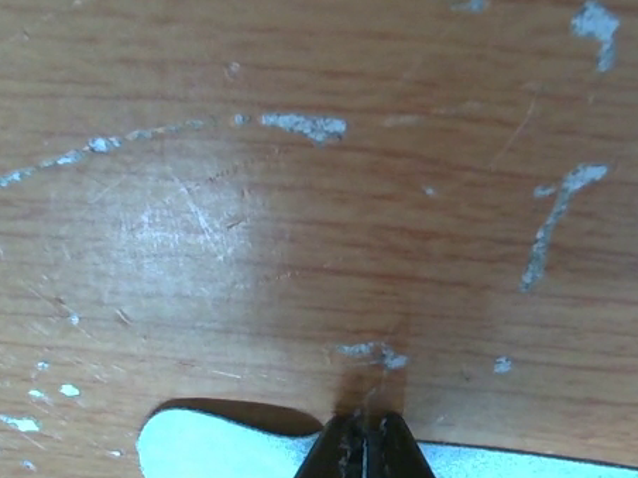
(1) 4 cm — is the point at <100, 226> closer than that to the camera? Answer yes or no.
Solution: No.
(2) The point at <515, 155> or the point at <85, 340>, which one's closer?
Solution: The point at <515, 155>.
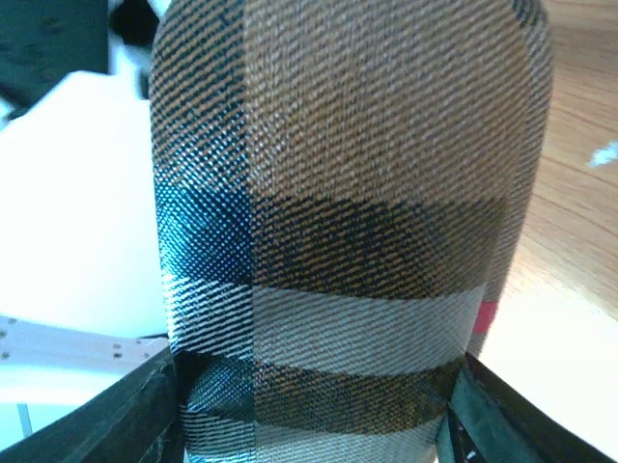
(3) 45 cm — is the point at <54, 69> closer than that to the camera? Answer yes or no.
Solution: Yes.
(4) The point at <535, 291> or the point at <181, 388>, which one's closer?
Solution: The point at <181, 388>.
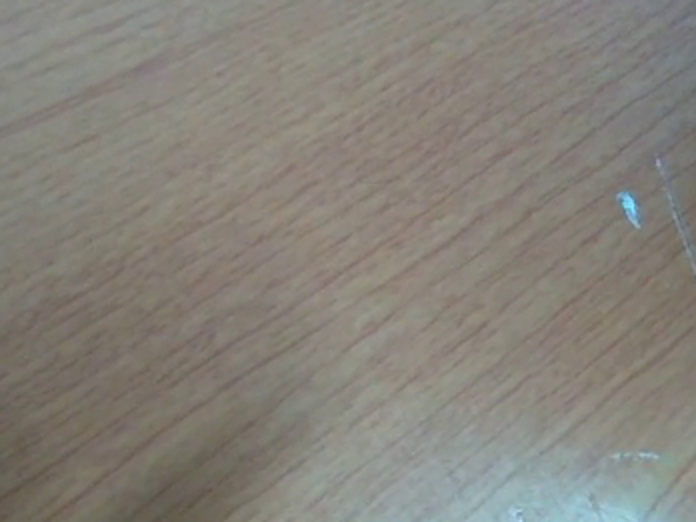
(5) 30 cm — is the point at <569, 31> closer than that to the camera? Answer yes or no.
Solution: Yes.
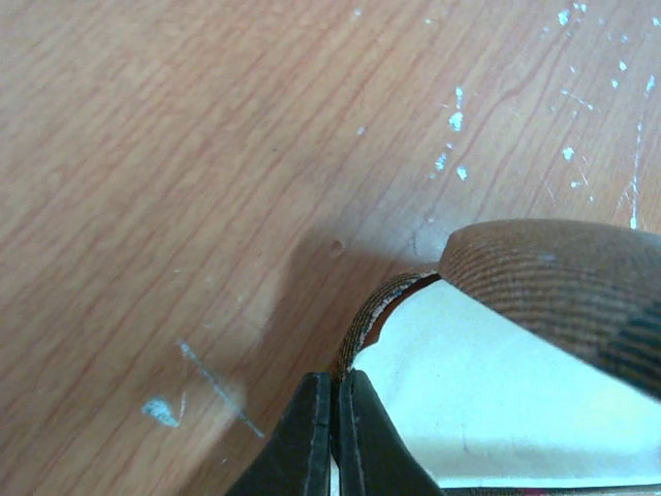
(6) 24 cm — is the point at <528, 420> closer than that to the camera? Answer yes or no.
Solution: Yes.
